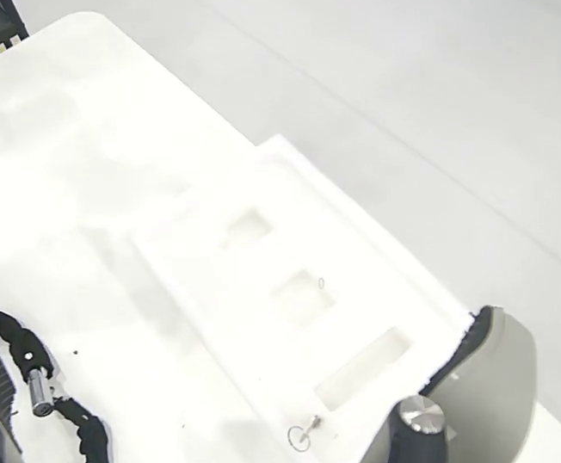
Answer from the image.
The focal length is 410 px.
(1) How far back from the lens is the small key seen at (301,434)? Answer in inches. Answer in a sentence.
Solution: The camera is separated from the small key seen at (301,434) by 13 in.
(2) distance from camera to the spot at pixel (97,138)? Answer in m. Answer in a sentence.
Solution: The spot at pixel (97,138) has a depth from the camera of 0.51 m.
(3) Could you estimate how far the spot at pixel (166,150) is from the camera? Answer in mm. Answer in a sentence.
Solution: The range from the camera to the spot at pixel (166,150) is 508 mm.
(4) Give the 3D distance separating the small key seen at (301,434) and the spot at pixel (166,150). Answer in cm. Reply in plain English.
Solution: Straight-line distance, the small key seen at (301,434) to the spot at pixel (166,150): 36 cm.
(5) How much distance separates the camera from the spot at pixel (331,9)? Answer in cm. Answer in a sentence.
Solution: In this image, the depth of the spot at pixel (331,9) is roughly 162 cm.
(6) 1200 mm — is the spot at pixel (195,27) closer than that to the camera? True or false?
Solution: false
